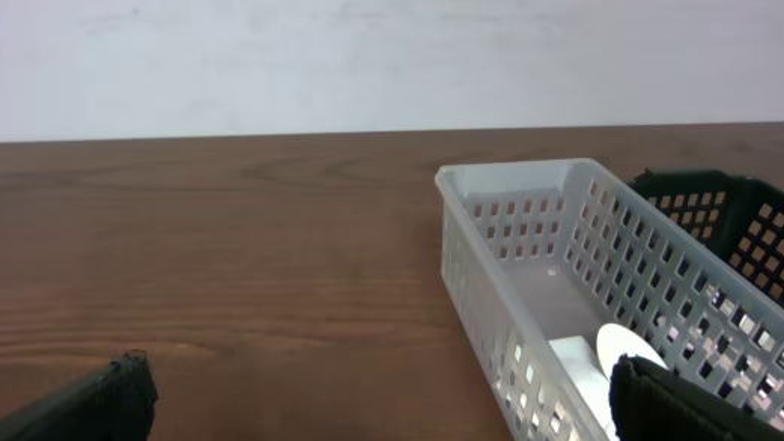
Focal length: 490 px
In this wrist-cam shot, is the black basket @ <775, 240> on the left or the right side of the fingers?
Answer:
Right.
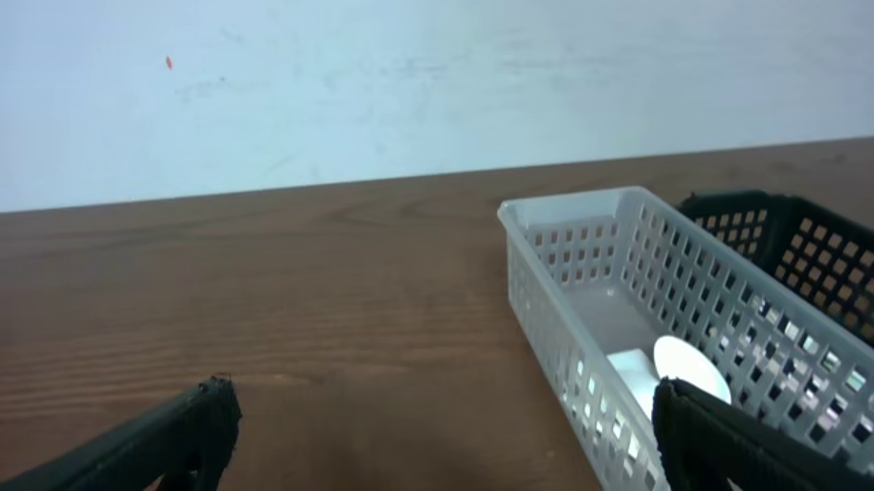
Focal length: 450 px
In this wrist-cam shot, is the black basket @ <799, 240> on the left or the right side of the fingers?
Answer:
Right.
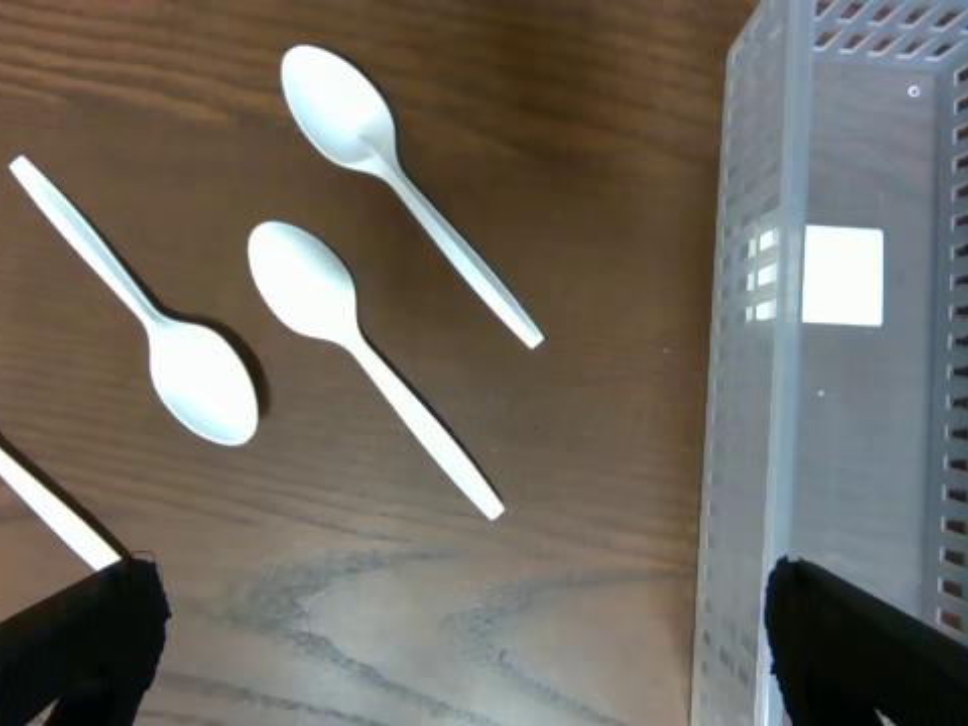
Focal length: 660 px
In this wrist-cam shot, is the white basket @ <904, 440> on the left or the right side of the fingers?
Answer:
Right.
